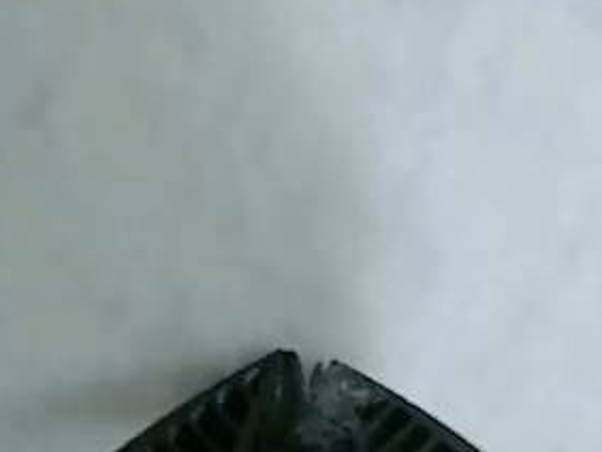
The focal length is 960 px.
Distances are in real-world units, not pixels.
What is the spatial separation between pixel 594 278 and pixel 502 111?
30 millimetres

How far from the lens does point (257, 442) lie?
0.376ft

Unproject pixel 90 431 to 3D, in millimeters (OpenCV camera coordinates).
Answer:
(-31, 30, 141)

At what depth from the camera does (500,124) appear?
13.9 cm

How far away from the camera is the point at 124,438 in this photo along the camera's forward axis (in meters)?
0.142

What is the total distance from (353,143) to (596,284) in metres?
0.045

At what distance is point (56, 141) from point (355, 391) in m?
0.052

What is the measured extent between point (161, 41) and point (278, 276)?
36 millimetres

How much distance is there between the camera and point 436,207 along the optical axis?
0.140 m

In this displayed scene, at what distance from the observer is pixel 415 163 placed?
5.45 inches

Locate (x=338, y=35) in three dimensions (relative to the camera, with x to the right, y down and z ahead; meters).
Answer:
(0.005, -0.026, 0.133)

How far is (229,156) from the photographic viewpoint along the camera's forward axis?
0.135 meters

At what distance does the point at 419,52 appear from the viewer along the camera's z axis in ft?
0.444

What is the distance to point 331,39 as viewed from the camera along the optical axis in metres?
0.133

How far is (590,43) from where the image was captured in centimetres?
13.8

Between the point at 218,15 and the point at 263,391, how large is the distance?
0.050m

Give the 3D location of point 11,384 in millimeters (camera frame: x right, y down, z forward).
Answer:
(-41, 23, 138)
